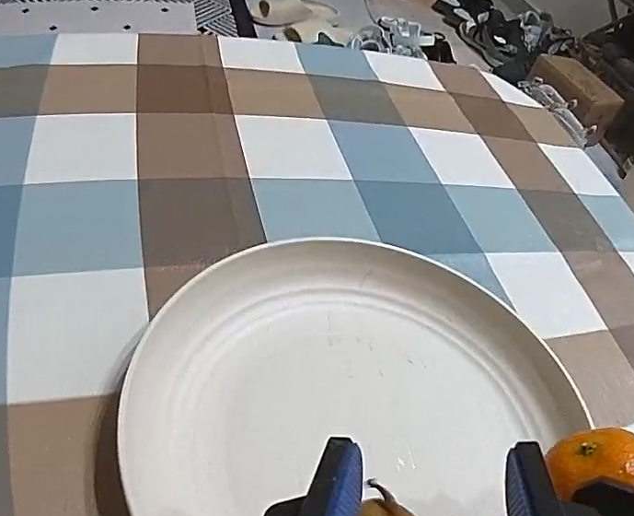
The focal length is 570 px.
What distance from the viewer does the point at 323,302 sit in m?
0.26

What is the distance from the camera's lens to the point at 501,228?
35.9 cm

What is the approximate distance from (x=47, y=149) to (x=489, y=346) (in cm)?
26.9

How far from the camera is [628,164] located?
1.42m

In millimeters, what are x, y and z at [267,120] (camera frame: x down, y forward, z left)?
(-92, 372, 35)

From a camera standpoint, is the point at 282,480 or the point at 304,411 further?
the point at 304,411

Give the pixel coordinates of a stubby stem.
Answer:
(386,494)

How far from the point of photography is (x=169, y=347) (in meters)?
0.21

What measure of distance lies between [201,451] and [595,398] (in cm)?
20.9

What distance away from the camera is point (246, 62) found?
1.376ft

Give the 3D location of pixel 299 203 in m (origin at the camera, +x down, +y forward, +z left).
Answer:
(-0.031, 0.322, 0.010)

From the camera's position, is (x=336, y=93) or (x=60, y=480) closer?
(x=60, y=480)

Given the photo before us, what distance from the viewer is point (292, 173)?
340 millimetres

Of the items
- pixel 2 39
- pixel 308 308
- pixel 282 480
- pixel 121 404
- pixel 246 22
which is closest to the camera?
pixel 121 404

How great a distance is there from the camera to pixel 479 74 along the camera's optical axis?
1.747 ft

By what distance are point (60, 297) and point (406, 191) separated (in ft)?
0.72

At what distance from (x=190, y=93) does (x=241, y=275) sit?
0.605ft

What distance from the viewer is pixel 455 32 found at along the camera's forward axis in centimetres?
185.3
